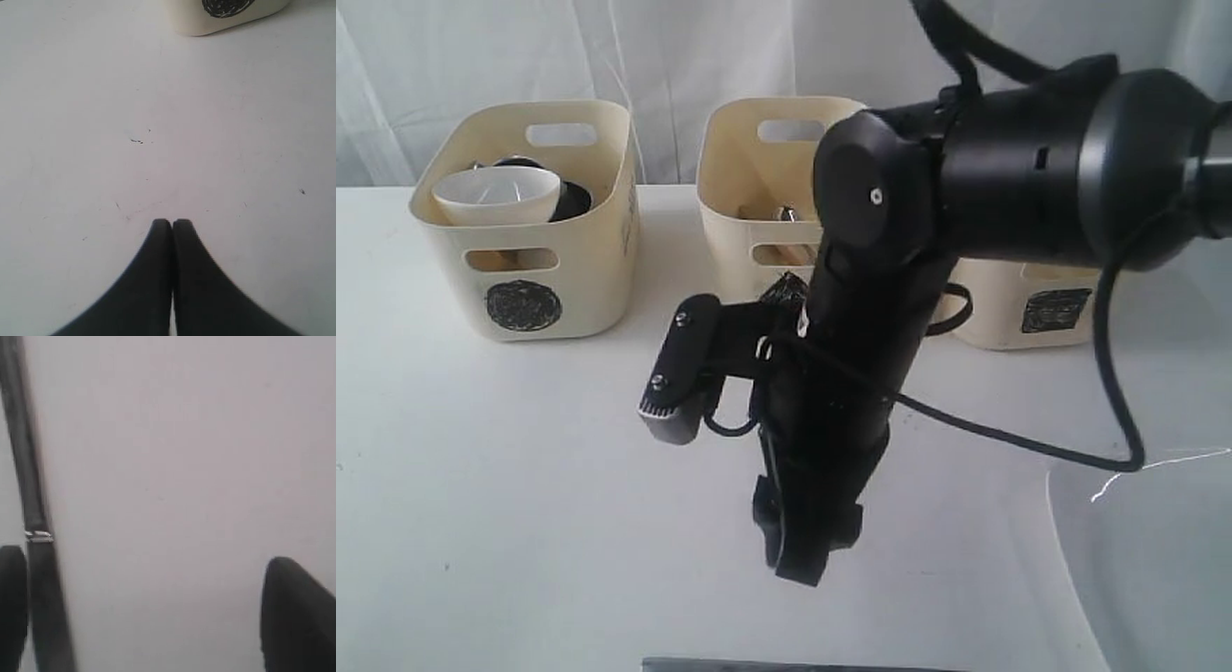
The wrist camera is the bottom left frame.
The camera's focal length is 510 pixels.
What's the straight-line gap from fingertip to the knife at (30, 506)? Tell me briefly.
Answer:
The straight-line distance between the gripper tips and the knife at (30, 506) is 11.8 centimeters.
